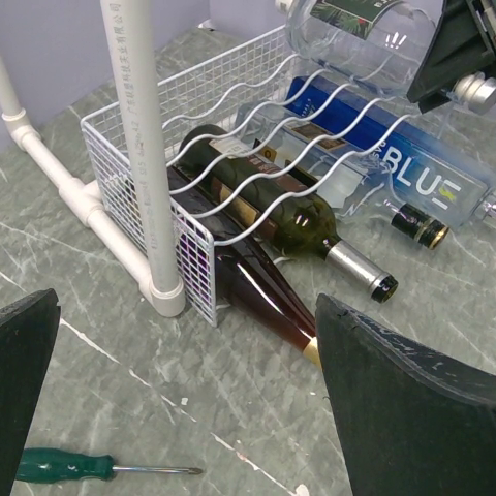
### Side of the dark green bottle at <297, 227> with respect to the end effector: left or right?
Measured against the claw, the dark green bottle at <297, 227> lies right.

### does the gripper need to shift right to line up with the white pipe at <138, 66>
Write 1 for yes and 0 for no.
0

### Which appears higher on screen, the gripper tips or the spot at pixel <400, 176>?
In the image, the spot at pixel <400, 176> appears higher than the gripper tips.

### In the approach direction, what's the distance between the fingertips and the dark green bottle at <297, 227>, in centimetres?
The approach depth from the fingertips to the dark green bottle at <297, 227> is about 22.6 cm.

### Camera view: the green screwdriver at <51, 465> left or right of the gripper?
Aligning the TCP with the green screwdriver at <51, 465> requires a shift to the left.

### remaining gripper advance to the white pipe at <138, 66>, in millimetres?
For the fingertips to be even with the white pipe at <138, 66>, the arm must advance 158 mm.

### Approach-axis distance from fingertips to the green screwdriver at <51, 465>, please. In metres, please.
The gripper's remaining advance to be level with the green screwdriver at <51, 465> is 0.010 m.

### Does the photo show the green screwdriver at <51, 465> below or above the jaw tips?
The green screwdriver at <51, 465> appears below the jaw tips in the photo.

